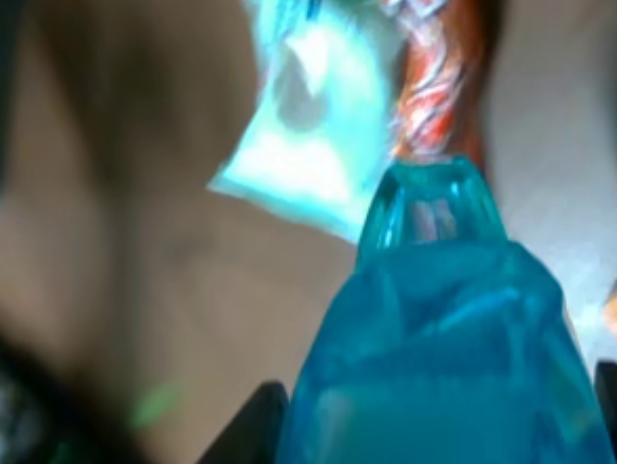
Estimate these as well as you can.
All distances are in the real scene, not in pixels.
The segment joining the point at (72, 87) and the point at (359, 207) has a length of 23 cm.
The picture puts the point at (249, 285) at a depth of 38 cm.
The estimated depth of the point at (371, 452) from the camera is 7 cm.
The distance from the camera to the point at (359, 207) is 29 cm.
